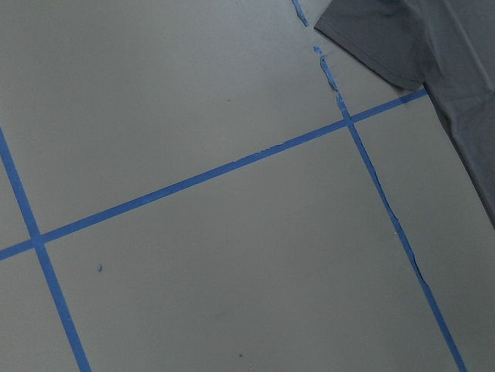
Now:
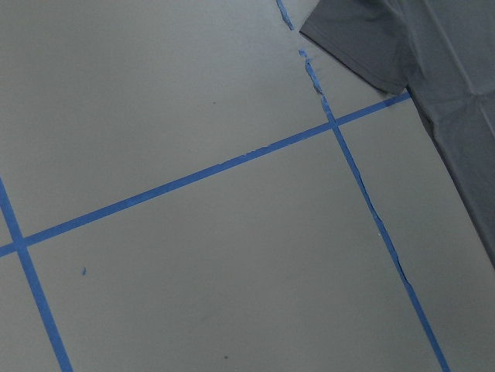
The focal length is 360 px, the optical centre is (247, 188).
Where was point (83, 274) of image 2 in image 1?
[99, 271]
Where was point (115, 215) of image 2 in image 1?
[131, 213]
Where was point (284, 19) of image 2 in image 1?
[298, 15]
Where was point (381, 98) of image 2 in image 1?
[397, 95]
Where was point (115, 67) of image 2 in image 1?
[130, 65]
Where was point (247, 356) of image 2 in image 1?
[261, 355]
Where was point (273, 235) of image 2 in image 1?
[287, 234]
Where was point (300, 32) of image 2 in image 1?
[315, 28]
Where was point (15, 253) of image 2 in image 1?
[33, 249]
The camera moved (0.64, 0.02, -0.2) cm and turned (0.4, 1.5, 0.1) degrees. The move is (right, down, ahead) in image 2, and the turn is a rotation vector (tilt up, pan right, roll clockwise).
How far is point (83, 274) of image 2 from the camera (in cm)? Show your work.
In image 1: (99, 271)
Lens distortion: small
With the camera's turn undone = (99, 271) rotated by (-0.4, -1.5, -0.1) degrees = (88, 275)
Parallax in x = 88 − 83 = 5 px, too small to triangulate
Depth by eye ≈ 39.0 cm
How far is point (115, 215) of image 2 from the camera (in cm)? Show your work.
In image 1: (131, 213)
Lens distortion: small
With the camera's turn undone = (131, 213) rotated by (-0.4, -1.5, -0.1) degrees = (120, 216)
Parallax in x = 120 − 115 = 5 px, too small to triangulate
Depth by eye ≈ 40.7 cm
